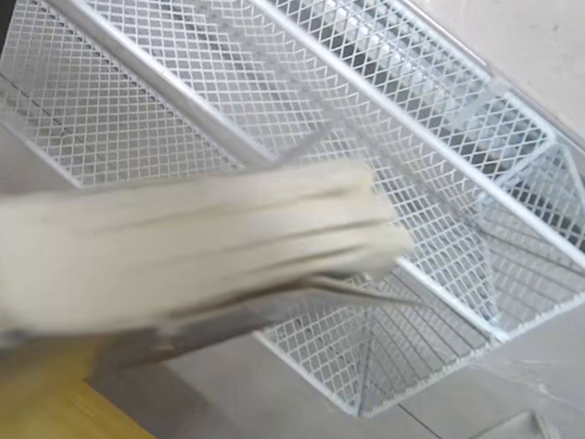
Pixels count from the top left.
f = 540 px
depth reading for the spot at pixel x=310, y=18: 29.6 centimetres.
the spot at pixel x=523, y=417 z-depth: 25.2 centimetres.
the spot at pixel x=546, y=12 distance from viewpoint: 30.8 centimetres.
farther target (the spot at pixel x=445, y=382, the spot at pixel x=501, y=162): The spot at pixel x=445, y=382.
